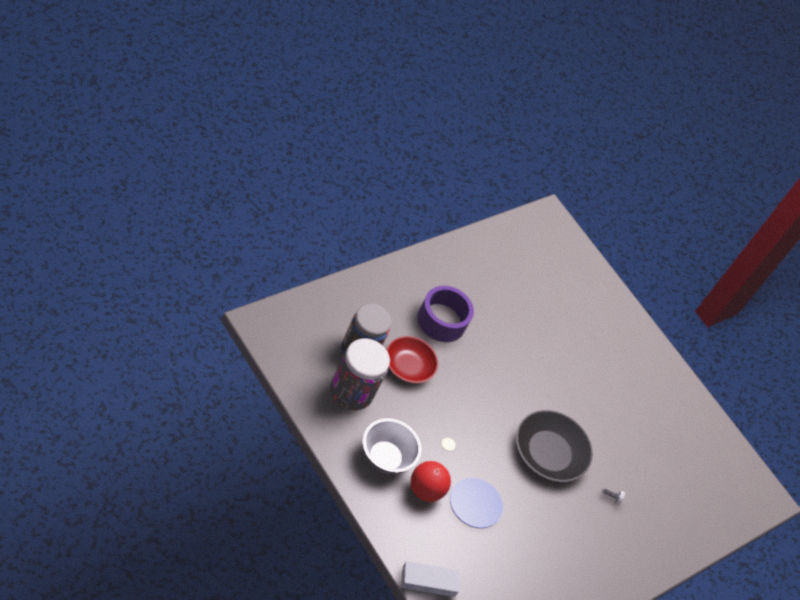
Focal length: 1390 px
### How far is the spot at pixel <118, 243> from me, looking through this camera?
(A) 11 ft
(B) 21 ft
A

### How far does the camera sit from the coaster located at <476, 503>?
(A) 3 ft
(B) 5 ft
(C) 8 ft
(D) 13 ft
C

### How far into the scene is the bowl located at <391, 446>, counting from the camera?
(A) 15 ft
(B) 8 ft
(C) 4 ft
B

